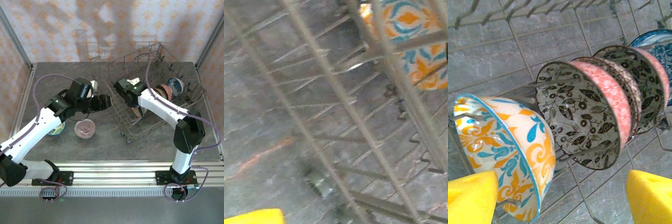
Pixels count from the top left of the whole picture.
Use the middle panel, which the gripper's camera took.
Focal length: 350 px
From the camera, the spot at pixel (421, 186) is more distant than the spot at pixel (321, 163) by 0.064 meters.
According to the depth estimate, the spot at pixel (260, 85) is 0.332 meters from the camera.
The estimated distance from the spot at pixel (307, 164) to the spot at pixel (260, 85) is 0.087 meters.
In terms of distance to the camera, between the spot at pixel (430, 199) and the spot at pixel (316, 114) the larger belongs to the spot at pixel (430, 199).
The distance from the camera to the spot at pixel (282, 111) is 0.341 meters.
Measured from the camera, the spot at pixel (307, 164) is 0.351 meters away.
